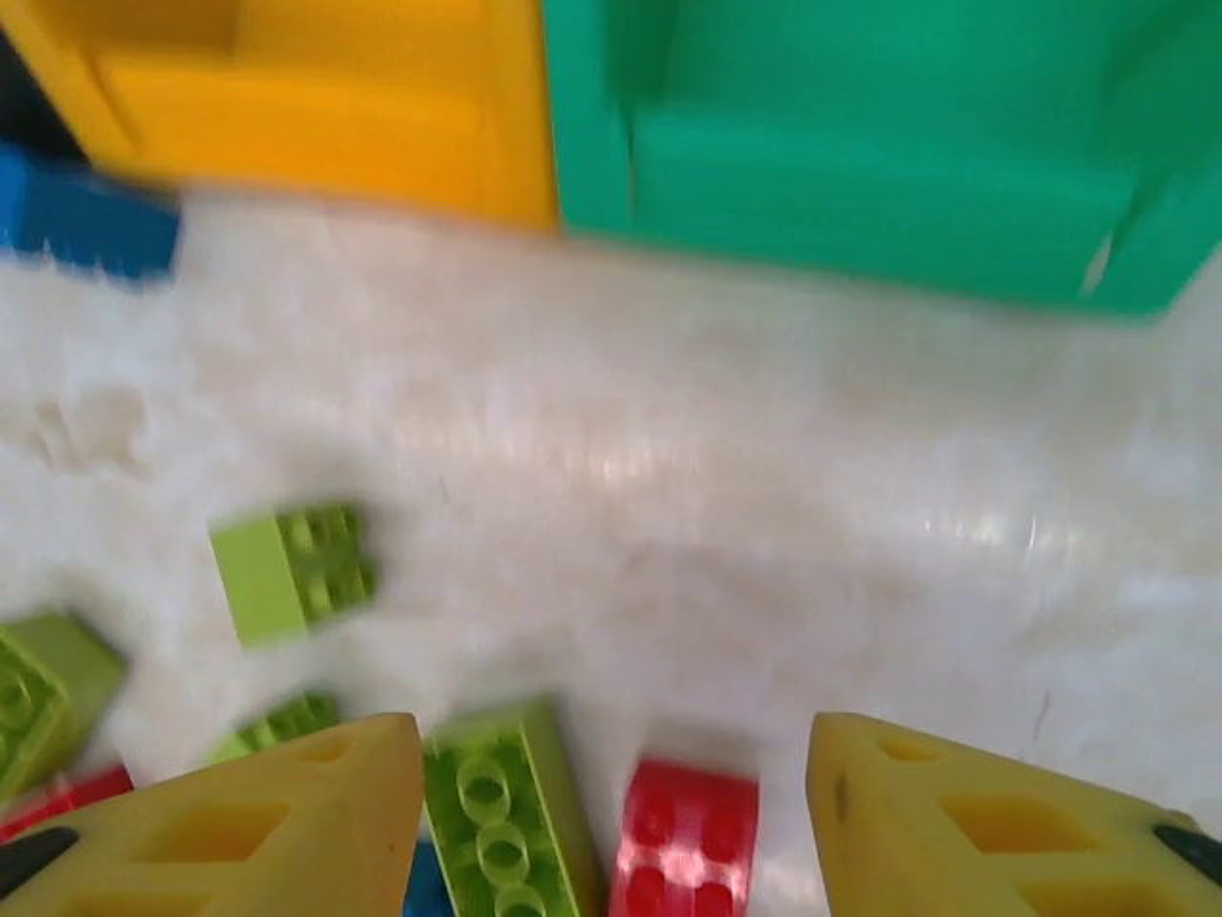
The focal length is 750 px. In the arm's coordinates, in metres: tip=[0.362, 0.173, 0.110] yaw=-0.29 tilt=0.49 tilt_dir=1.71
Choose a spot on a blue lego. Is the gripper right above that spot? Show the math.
Blue lego: pixel (62, 211)
Spot straight below the gripper: (699, 602)
Offset right in the picture ≈ -0.149 m
Offset up in the picture ≈ 0.097 m
Picture right, in the arm's axes = (cos(yaw), sin(yaw)) = (cos(-0.29), sin(-0.29)) = (0.958, -0.286)
Picture up, in the arm's axes = (-sin(yaw), cos(yaw)) = (0.286, 0.958)
Move = offset right × picture right + offset up × picture up = -0.149 × (0.958, -0.286) + 0.097 × (0.286, 0.958) = (-0.115, 0.136) m
Goal = tip + move = (0.362, 0.173) + (-0.115, 0.136) = (0.247, 0.309) m
Distance to move = √((-0.115)² + 0.136²) = 0.178 m
Lined up (within 0.02 m)? 0.178 ≥ 0.02, so no
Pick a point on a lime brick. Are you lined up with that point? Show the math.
Lime brick: pixel (506, 820)
Spot straight below the gripper: (699, 602)
Offset right in the picture ≈ -0.045 m
Offset up in the picture ≈ -0.051 m
Picture right, in the arm's axes = (cos(yaw), sin(yaw)) = (cos(-0.29), sin(-0.29)) = (0.958, -0.286)
Picture up, in the arm's axes = (-sin(yaw), cos(yaw)) = (0.286, 0.958)
Move = offset right × picture right + offset up × picture up = -0.045 × (0.958, -0.286) + (-0.051) × (0.286, 0.958) = (-0.058, -0.036) m
Goal = tip + move = (0.362, 0.173) + (-0.058, -0.036) = (0.304, 0.137) m
Distance to move = √((-0.058)² + (-0.036)²) = 0.068 m
Lined up (within 0.02 m)? 0.068 ≥ 0.02, so no
